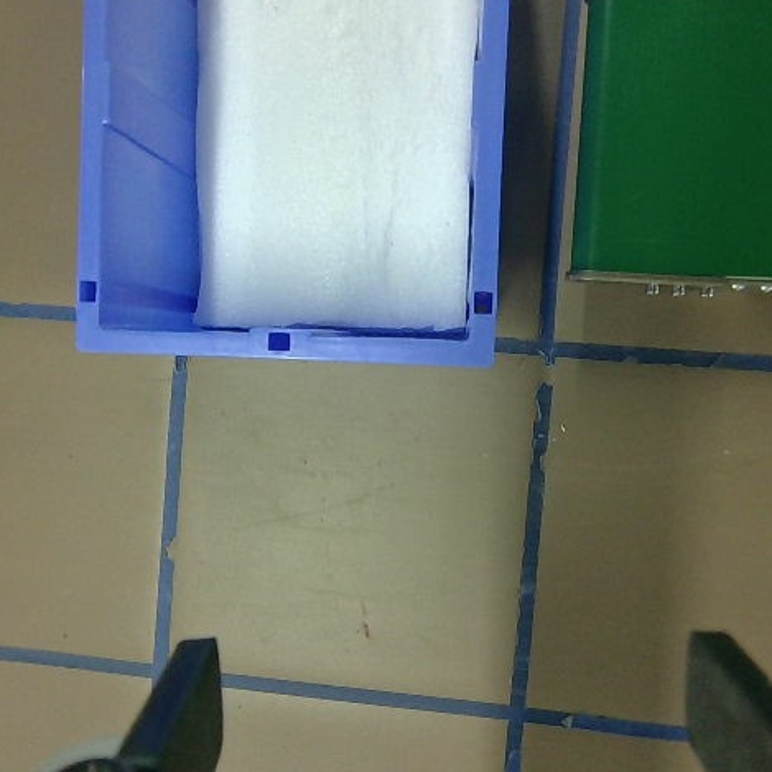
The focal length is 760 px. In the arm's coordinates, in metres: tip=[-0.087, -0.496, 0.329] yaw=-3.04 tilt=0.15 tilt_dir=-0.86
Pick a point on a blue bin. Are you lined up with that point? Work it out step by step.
Blue bin: pixel (140, 232)
Where the gripper would land: (456, 472)
Gap right in the image ≈ -0.165 m
Gap up in the image ≈ 0.139 m
Image right, in the arm's axes = (cos(yaw), sin(yaw)) = (cos(-3.04), sin(-3.04)) = (-0.995, -0.101)
Image up, in the arm's axes = (-sin(yaw), cos(yaw)) = (0.101, -0.995)
Move = gap right × image right + gap up × image up = -0.165 × (-0.995, -0.101) + 0.139 × (0.101, -0.995) = (0.178, -0.122) m
New position = tip + move = (-0.087, -0.496) + (0.178, -0.122) = (0.091, -0.618) m
Length of the move = √(0.178² + (-0.122)²) = 0.216 m
Lined up (within 0.02 m)? 0.216 ≥ 0.02, so no
